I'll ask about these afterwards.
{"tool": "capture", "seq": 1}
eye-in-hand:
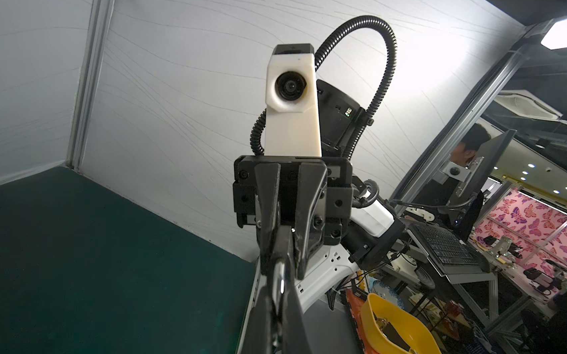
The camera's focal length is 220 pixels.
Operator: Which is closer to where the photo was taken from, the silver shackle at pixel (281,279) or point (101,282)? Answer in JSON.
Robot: {"estimate": "silver shackle at pixel (281,279)"}
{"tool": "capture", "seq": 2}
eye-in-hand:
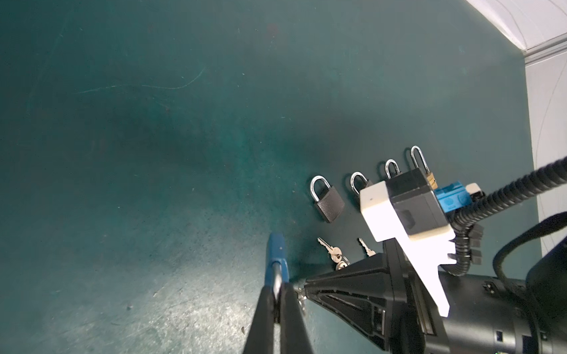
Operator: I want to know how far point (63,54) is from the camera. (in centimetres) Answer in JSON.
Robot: {"estimate_cm": 16.8}
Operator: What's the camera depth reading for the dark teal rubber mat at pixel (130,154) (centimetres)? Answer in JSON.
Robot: {"estimate_cm": 18.4}
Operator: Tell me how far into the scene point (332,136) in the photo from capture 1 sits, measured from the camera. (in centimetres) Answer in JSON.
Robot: {"estimate_cm": 25.8}
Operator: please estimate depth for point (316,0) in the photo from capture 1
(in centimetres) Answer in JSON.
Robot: {"estimate_cm": 58.2}
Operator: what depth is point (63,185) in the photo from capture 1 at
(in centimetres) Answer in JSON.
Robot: {"estimate_cm": 65.0}
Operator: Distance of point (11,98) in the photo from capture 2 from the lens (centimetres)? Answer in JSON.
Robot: {"estimate_cm": 15.2}
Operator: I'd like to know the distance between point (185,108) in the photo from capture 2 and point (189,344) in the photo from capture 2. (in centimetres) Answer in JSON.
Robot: {"estimate_cm": 19.7}
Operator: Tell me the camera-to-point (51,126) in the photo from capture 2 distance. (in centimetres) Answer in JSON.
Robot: {"estimate_cm": 16.1}
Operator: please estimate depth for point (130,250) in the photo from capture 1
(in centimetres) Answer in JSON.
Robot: {"estimate_cm": 59.8}
